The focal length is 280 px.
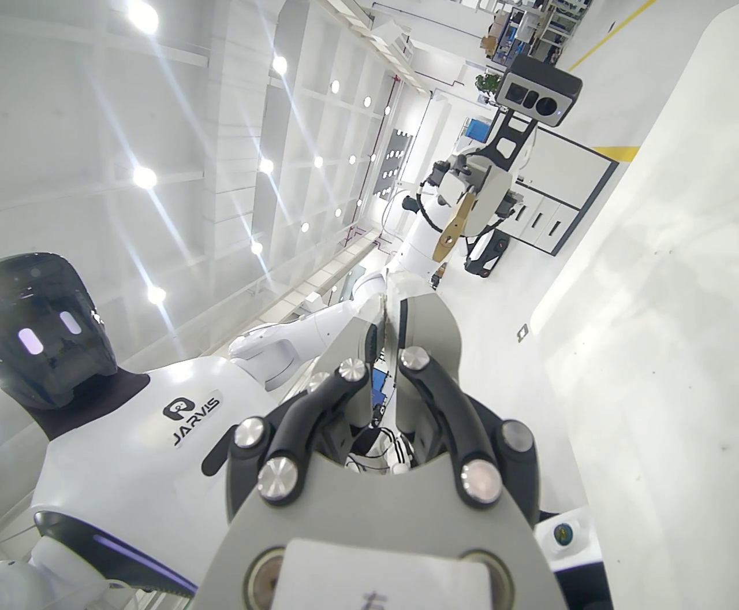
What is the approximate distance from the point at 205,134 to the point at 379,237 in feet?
13.217

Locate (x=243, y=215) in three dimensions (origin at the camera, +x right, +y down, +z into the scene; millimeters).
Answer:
(-1972, -1181, 4256)

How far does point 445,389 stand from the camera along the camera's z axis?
0.256 feet

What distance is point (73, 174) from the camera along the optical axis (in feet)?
7.918

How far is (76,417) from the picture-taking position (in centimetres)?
33.4

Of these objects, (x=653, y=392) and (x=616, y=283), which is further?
(x=616, y=283)

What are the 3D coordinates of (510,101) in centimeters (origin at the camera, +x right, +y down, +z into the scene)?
(13.2, -18.0, 25.6)

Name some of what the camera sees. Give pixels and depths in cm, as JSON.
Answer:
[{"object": "key", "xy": [384, 303], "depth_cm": 11.7}]

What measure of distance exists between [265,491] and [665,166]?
1.945 ft

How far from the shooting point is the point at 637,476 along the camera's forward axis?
24.1 cm

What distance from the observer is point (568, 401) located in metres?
0.382

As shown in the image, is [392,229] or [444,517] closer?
[444,517]

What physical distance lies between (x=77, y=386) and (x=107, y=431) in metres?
0.114

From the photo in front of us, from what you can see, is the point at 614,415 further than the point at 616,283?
No

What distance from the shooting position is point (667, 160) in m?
0.373

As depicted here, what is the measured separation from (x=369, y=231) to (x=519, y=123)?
6644 millimetres

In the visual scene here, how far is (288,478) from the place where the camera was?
5.8cm

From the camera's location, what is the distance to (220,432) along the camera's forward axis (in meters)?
0.356
